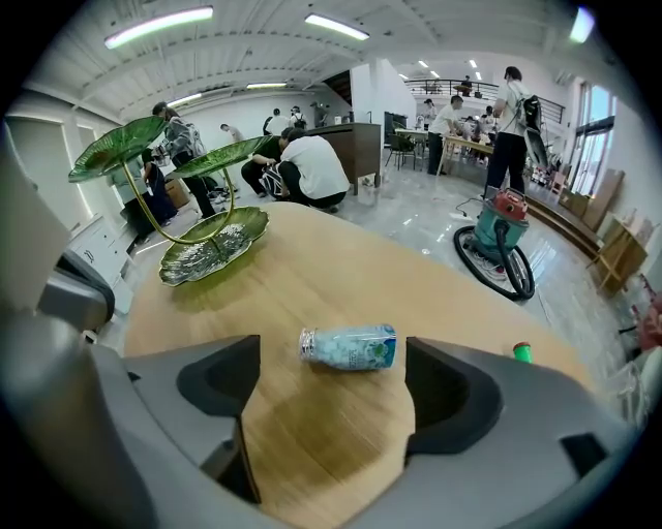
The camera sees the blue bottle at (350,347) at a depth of 0.117m.
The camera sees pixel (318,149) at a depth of 0.968m.
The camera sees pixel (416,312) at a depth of 0.161m.
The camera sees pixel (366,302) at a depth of 0.180m.
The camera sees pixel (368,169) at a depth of 1.582m.
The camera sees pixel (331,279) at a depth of 0.211m.
